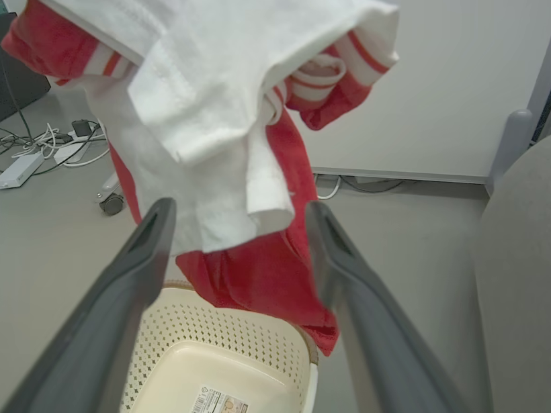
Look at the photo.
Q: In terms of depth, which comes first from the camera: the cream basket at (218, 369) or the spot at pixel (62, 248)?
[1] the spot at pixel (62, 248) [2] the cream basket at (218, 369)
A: [2]
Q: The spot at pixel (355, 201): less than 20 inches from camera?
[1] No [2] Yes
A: [1]
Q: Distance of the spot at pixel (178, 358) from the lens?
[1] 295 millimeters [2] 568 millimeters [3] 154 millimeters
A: [2]
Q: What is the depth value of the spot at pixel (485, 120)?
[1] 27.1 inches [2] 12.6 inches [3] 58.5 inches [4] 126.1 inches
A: [1]
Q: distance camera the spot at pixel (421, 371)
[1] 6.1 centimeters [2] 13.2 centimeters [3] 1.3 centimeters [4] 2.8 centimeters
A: [1]
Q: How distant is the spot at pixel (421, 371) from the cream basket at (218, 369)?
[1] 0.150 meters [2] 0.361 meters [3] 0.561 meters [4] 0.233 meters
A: [3]
